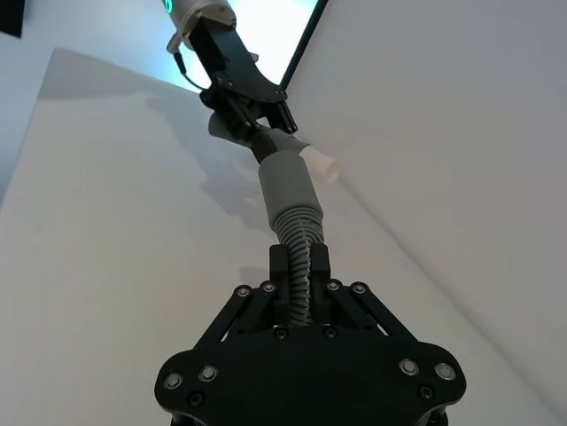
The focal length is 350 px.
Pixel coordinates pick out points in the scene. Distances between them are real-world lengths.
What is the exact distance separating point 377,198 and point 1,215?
0.58m

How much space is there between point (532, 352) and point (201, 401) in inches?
19.32

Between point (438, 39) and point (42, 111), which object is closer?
point (42, 111)

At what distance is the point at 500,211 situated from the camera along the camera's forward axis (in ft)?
1.63

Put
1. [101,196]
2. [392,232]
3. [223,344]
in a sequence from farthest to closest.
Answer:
1. [392,232]
2. [101,196]
3. [223,344]

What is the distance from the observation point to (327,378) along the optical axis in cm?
10.2

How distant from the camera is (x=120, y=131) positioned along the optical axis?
0.49 meters

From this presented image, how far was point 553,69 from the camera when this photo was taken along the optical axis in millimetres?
475

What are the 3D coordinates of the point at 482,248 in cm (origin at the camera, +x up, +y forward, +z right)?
(-5.2, 51.0, 29.1)

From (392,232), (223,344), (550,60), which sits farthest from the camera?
(392,232)

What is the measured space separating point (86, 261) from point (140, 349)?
0.10 metres

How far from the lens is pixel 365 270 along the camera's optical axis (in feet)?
1.53

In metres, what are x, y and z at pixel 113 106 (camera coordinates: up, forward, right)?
(0.168, 0.542, -0.269)

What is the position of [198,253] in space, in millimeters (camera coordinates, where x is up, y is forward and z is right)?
(-40, 345, -86)

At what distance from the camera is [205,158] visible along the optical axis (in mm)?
509

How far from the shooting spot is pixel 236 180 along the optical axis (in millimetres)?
491

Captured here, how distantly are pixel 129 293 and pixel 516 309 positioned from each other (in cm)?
47.5

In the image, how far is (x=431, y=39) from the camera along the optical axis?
2.069 ft

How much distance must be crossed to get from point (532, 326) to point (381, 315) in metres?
0.42

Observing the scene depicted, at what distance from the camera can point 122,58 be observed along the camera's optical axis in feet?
3.20

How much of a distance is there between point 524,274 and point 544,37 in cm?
33.6

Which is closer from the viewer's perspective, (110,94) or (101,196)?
(101,196)

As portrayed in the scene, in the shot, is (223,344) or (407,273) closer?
(223,344)
